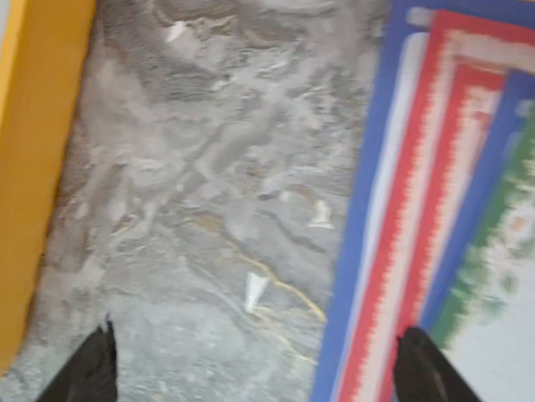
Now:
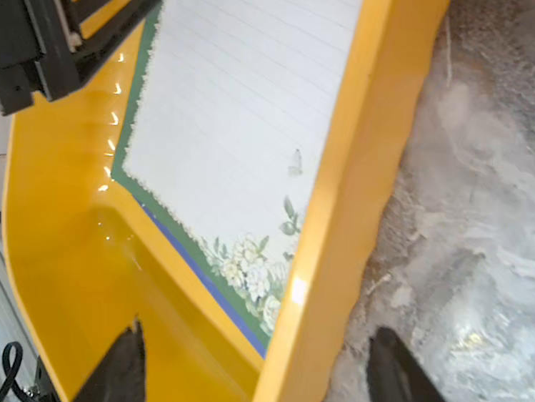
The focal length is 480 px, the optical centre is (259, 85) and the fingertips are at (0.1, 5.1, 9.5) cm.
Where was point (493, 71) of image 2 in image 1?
[124, 50]
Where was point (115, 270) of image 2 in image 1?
out of view
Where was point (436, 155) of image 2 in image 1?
[97, 108]
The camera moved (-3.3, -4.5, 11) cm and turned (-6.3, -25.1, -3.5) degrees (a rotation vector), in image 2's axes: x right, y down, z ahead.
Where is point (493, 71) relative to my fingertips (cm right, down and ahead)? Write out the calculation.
Same point in image 1: (124, 50)
Lens distortion: small
Without the rotation = (124, 50) rotated by (6.3, 25.1, 3.5) degrees = (342, -5)
Shift in x = 342 - 493 = -151 px
Pixels from centre = 342 - 259 = 83 px
Depth = (focal length * move right - pixels from centre * move ahead) / shift = (480 * (-3.3) - 83 * 11) / (-151) = (-1584 - 913) / (-151) = -2497 / (-151) = 16.5 cm
Right of the camera = (x - centre x) * depth / focal length = (493 - 259) * 16.5 / 480 = 8.0 cm
Down from the camera = (y - centre y) * depth / focal length = (71 - 85) * 16.5 / 480 = -0.5 cm
From the fingertips = (right, down, depth) - fingertips = (8.0, -0.5, 16.5) - (0.1, 5.1, 9.5) = (7.9, -5.6, 7.0) cm
Would the fingertips close on that exact spot? no
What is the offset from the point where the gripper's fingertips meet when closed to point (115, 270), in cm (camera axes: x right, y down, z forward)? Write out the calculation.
Same point in image 1: out of view, so can't triangulate
Estimated depth: about 31.5 cm
Right of the camera: about -9.4 cm
Down from the camera: about 11.3 cm
From the fingertips = (right, down, depth) - fingertips = (-9.4, 11.3, 31.5) - (0.1, 5.1, 9.5) = (-9.5, 6.2, 22.0) cm
Would the fingertips close on that exact spot? no
